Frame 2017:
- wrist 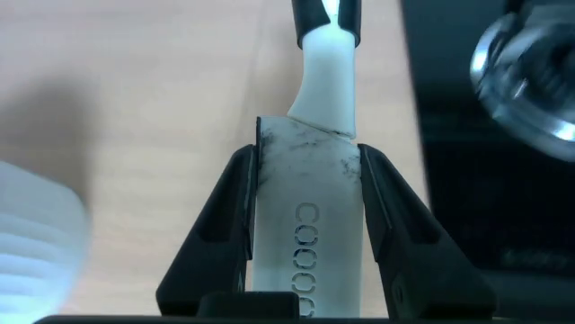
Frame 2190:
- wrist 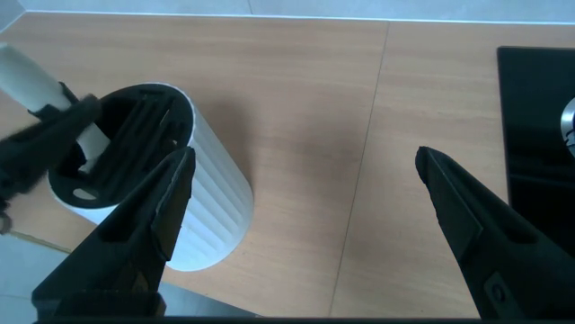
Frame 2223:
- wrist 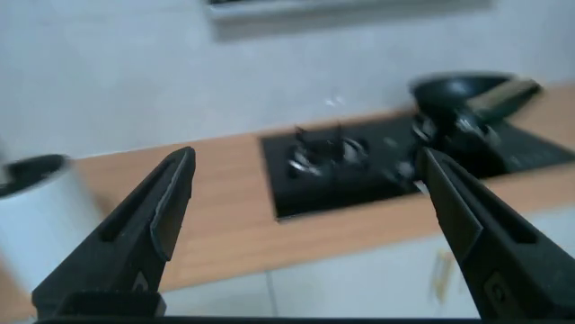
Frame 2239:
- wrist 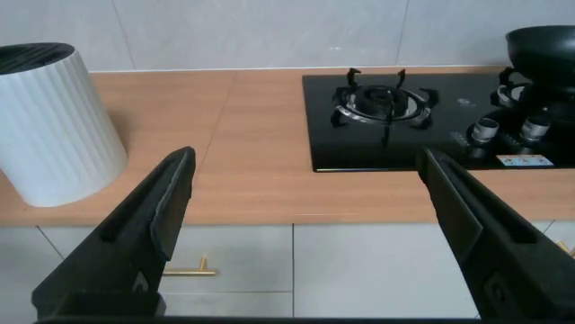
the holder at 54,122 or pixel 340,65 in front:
the holder at 54,122
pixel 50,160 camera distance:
0.397 meters
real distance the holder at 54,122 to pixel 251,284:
0.407 meters
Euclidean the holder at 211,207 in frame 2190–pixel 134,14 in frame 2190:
0.721 meters
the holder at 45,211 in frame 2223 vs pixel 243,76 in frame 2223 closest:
the holder at 45,211 in frame 2223
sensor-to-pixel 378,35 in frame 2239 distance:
0.823 meters
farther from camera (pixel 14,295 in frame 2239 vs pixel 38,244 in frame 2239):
pixel 14,295 in frame 2239
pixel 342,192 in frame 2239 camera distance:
0.429 meters
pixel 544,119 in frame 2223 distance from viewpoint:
0.815 meters
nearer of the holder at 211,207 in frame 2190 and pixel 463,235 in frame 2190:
pixel 463,235 in frame 2190
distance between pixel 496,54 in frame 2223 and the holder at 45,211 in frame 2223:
1.357 meters
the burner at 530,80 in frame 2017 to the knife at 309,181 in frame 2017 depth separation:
0.190 meters
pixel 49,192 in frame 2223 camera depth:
0.441 meters
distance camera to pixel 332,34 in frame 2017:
0.129 meters
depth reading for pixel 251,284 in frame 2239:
0.550 meters
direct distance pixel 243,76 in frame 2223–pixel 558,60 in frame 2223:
1.176 meters
